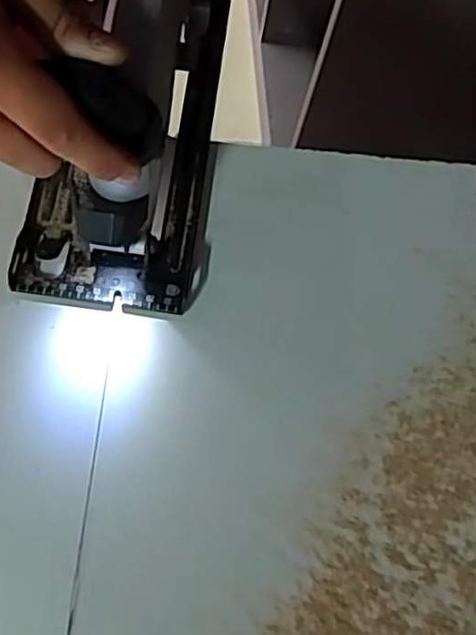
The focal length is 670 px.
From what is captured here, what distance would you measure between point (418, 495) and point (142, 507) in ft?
0.46

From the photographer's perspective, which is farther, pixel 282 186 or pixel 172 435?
pixel 282 186

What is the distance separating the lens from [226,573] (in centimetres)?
33.8

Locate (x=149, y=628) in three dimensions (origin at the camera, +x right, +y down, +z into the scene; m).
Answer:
(-0.044, 0.150, 0.325)

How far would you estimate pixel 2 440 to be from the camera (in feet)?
1.14

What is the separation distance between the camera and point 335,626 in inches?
13.22

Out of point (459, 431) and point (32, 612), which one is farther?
point (459, 431)

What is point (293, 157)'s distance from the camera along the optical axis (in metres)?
0.42

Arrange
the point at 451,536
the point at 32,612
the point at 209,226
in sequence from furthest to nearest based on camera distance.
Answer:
the point at 209,226, the point at 451,536, the point at 32,612

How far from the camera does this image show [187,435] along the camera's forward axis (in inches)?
14.17

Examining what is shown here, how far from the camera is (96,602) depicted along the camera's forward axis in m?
0.33

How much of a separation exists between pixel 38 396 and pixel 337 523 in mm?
168

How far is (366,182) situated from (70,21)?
0.689ft

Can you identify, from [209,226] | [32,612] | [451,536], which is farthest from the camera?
[209,226]

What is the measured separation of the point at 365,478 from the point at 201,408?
0.09 m

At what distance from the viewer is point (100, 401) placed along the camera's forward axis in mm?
360

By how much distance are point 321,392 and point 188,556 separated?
110 mm

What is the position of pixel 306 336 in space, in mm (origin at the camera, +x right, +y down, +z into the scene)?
(36, 10, 386)

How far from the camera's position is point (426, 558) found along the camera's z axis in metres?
0.35

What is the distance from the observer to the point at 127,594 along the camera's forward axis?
1.081 feet

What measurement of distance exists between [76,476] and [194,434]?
6.6 cm

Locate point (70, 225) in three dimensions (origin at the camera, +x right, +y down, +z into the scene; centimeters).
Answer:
(-9.9, -5.5, 38.9)
